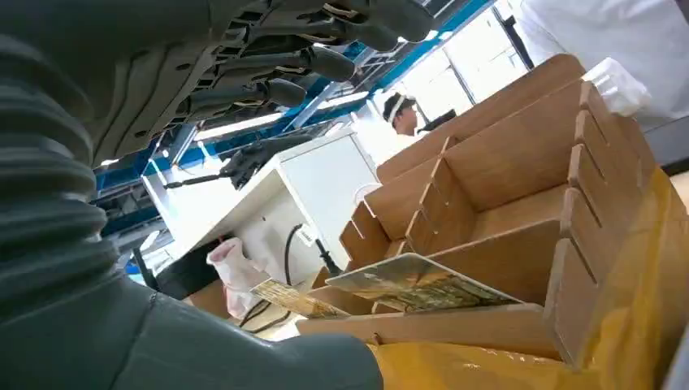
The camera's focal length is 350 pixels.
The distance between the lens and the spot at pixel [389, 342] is 175 millimeters.
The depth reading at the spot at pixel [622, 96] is 171 millimeters.
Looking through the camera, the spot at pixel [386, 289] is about 136 millimeters away.
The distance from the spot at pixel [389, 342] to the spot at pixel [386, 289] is 53 millimeters.
